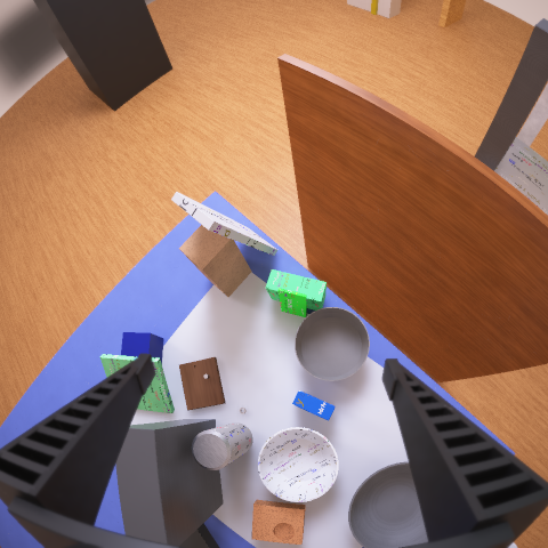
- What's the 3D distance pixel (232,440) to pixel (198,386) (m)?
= 0.154
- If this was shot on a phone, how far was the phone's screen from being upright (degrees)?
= 68
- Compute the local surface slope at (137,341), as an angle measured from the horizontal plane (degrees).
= 0
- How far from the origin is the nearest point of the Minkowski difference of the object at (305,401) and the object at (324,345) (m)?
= 0.028
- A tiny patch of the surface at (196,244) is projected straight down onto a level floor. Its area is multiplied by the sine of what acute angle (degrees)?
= 90
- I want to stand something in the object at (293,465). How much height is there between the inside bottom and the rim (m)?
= 0.041
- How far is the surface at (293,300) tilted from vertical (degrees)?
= 12
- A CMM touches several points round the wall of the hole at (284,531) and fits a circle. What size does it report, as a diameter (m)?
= 0.033
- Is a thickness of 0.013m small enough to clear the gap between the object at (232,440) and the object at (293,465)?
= Yes
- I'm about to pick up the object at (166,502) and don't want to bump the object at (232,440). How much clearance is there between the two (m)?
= 0.008
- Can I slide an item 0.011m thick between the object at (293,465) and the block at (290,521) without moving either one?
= Yes
